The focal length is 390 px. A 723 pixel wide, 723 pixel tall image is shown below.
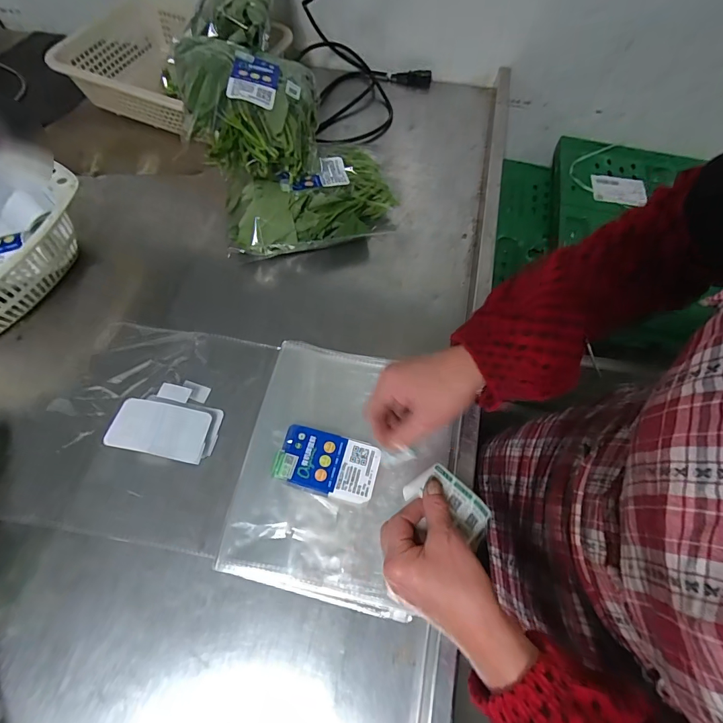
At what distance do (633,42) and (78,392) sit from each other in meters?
0.998

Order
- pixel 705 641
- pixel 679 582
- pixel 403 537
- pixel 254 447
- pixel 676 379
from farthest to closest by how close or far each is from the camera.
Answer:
pixel 254 447 > pixel 403 537 > pixel 676 379 > pixel 679 582 > pixel 705 641

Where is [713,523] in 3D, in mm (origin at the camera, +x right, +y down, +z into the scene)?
(170, 78, 190)

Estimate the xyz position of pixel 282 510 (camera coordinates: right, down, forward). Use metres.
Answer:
(-0.082, 0.155, 0.409)

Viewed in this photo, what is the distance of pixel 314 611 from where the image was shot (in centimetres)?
39.0

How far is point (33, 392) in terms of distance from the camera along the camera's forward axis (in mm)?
578

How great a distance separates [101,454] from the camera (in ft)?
1.450

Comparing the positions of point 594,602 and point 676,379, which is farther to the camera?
point 594,602

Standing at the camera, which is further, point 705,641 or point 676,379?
point 676,379

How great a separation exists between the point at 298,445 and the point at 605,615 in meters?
0.315

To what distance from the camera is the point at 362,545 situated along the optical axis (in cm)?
40.1

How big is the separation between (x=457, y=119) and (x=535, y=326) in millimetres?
565

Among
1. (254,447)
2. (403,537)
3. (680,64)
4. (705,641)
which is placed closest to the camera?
(705,641)

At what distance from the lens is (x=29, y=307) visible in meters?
0.521

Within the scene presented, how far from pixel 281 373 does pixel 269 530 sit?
17.2 cm

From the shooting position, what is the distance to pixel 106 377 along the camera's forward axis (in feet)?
1.586

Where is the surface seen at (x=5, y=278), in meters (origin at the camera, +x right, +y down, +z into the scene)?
(-0.431, -0.100, 0.476)

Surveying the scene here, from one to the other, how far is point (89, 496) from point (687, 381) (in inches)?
20.87

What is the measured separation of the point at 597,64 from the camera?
0.691 meters

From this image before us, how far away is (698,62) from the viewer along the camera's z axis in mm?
653

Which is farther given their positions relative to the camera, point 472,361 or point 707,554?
point 472,361

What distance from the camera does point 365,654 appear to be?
0.371 m

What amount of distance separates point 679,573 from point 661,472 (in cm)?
5.3
